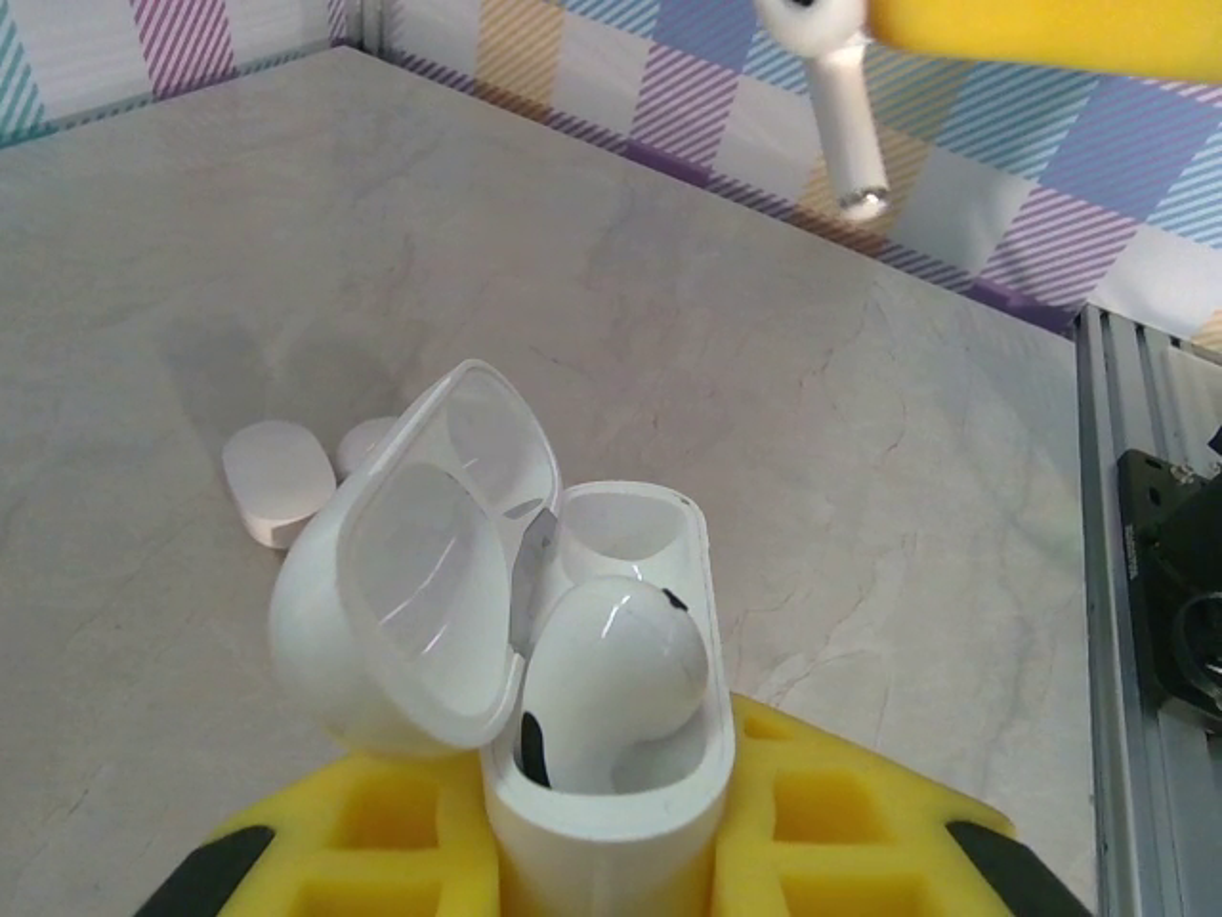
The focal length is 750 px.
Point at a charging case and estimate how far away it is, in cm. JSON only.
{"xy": [417, 591], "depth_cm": 6.4}
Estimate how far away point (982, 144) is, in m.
0.61
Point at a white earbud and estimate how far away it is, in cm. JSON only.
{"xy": [617, 677], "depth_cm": 6.1}
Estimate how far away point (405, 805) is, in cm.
6.7
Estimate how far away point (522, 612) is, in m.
0.07
